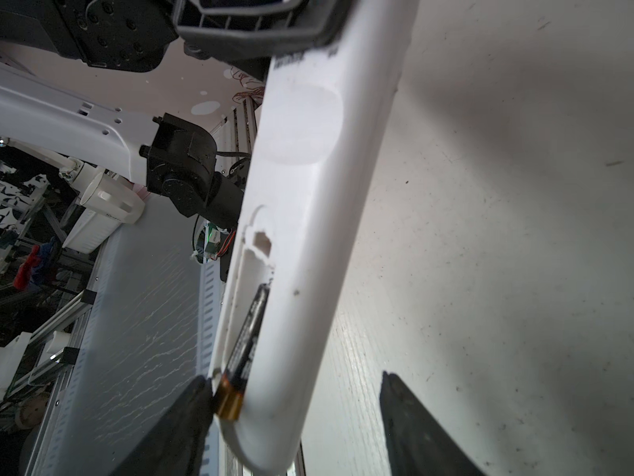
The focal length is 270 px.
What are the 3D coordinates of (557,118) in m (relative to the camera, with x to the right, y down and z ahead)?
(0.190, -0.089, 0.227)

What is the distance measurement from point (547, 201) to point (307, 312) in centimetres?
21.8

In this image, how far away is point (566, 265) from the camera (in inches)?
7.34

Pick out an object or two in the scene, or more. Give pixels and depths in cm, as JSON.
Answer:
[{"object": "slim white plastic remote control", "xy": [300, 185], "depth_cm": 7.4}]

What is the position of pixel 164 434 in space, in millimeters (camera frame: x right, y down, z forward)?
(-38, 45, 64)

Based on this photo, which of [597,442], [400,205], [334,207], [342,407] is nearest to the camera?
[334,207]

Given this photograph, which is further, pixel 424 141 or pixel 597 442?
pixel 424 141

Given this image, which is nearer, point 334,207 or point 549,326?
point 334,207

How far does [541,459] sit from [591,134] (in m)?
0.21

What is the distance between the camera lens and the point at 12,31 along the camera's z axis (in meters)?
0.16

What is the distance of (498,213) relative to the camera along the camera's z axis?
221mm

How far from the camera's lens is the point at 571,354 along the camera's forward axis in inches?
6.64

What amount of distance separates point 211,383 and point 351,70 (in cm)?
10.1

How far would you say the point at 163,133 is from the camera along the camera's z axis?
0.28 metres

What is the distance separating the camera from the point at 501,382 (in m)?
0.18

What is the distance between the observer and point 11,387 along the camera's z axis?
0.58m

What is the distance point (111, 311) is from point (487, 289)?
2.055 feet

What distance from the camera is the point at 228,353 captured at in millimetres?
102
